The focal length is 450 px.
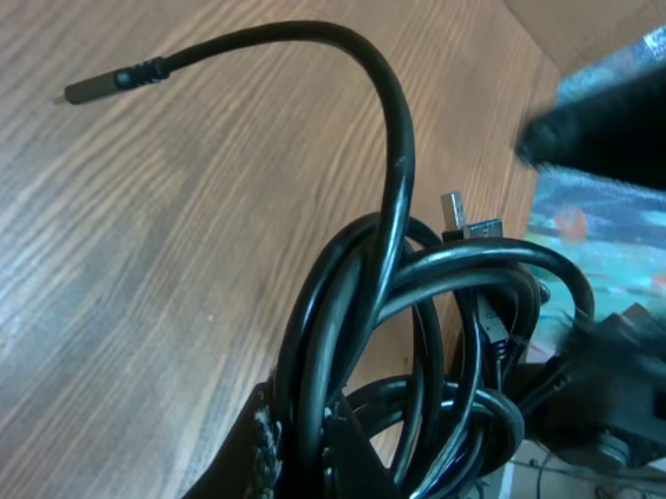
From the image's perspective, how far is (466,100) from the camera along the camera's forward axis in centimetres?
55.2

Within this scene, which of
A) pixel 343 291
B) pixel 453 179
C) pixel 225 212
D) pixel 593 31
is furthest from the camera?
pixel 593 31

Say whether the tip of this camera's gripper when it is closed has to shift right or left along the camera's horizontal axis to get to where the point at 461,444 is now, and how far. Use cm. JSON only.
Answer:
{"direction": "right", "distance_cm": 4.6}

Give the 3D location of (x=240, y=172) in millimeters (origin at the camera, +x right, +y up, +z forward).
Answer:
(-73, 61, 352)

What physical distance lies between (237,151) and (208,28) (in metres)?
0.11

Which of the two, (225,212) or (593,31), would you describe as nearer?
(225,212)

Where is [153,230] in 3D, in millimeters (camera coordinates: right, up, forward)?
(-123, 13, 302)

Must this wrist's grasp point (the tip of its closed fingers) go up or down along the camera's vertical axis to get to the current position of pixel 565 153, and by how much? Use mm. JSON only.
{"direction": "up", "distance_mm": 63}

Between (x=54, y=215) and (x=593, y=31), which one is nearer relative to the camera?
(x=54, y=215)

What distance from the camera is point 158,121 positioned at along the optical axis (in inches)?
12.70

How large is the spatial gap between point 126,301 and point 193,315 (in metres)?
0.04

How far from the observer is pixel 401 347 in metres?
0.41

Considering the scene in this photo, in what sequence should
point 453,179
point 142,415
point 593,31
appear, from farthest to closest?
point 593,31 → point 453,179 → point 142,415

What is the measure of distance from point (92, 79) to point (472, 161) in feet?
1.32

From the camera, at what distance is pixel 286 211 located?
368mm

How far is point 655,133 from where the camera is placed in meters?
0.14

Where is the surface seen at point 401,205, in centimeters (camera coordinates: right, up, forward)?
(1.4, 0.9, 9.4)

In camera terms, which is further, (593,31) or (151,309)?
(593,31)

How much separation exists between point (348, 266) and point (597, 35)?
759 millimetres

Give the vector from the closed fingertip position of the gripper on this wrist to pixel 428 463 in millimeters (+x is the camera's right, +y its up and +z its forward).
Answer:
(34, -30, 40)

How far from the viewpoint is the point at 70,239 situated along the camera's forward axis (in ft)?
0.89

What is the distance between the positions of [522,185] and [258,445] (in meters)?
0.58

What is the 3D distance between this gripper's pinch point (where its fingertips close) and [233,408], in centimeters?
23.3

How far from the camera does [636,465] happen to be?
0.29 m

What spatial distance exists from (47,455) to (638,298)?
125.2cm

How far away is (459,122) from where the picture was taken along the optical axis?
534 mm

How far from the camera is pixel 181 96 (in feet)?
1.10
